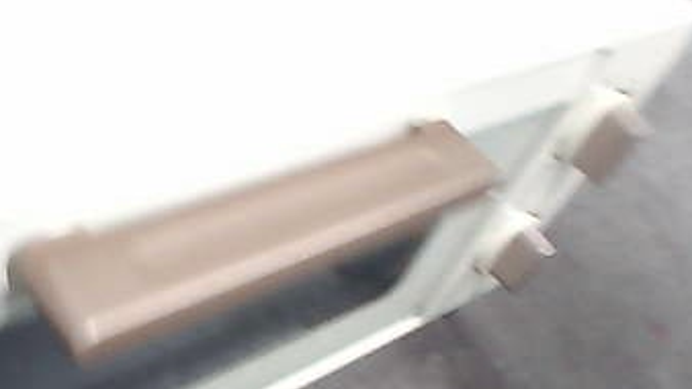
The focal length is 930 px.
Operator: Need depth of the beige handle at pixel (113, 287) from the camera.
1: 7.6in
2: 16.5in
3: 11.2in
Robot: 1
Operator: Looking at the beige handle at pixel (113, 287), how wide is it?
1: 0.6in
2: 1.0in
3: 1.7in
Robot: 2
